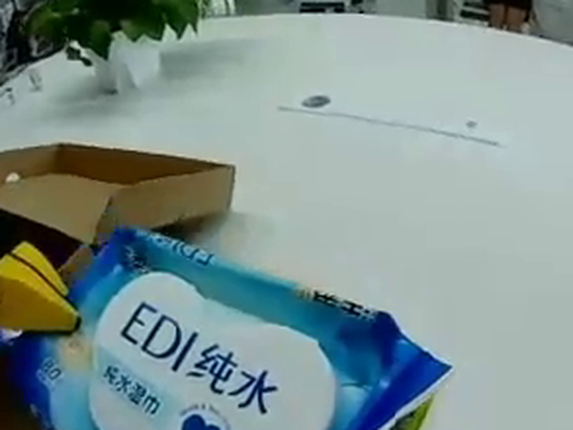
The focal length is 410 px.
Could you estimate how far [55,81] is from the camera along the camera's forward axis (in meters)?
1.111

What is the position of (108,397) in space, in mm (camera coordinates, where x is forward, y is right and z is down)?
(141, -73, 69)

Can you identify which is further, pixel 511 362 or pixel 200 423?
pixel 511 362

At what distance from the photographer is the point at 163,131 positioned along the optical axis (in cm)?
57.5

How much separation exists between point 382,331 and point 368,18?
1025mm

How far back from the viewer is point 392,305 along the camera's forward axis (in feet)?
0.900

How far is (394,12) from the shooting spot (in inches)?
113.82

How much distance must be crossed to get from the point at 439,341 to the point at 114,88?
0.810m

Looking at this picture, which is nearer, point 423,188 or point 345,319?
point 345,319

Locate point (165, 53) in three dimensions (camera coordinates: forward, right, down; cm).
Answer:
(97.9, -31.7, -42.1)

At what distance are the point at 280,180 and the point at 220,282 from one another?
26.3 centimetres

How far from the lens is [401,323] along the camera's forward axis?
262mm

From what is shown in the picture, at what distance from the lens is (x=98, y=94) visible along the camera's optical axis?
0.825 m

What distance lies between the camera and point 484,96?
0.527 metres

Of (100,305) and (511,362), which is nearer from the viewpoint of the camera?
(100,305)

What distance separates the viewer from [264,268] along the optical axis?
1.063ft

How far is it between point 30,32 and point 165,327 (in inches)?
31.84

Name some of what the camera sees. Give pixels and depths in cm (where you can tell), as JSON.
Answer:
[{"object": "open brown cardboard shoe box", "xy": [88, 186]}, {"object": "white oval label", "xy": [212, 380], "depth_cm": 13.5}, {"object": "white round table", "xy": [568, 258], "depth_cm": 27.7}]
